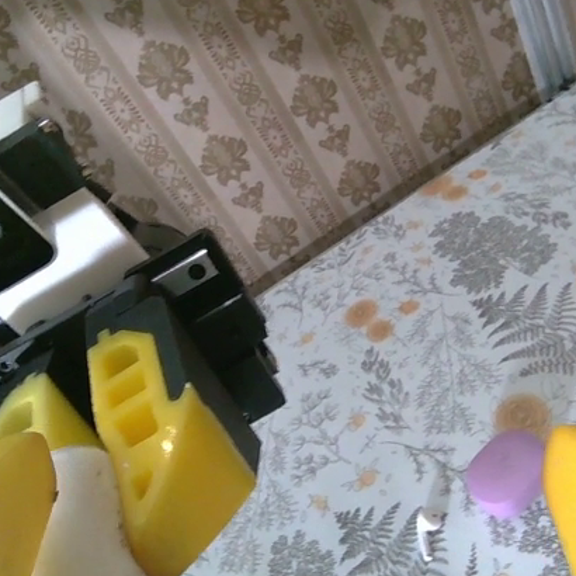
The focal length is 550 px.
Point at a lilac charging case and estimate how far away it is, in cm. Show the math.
Position in the image: (505, 476)
Edge pixels: (478, 505), (541, 441)
Size in pixels = sqrt((541 - 478)**2 + (505 - 441)**2) = 90 px
Real size ~ 6.0 cm
Depth = focal length * real size / size in pixels = 550 * 6.0 / 90 = 36.7 cm
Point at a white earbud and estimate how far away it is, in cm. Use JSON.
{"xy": [430, 519], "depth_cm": 39.0}
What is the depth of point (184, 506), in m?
0.120
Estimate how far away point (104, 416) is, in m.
0.136
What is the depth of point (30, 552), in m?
0.087
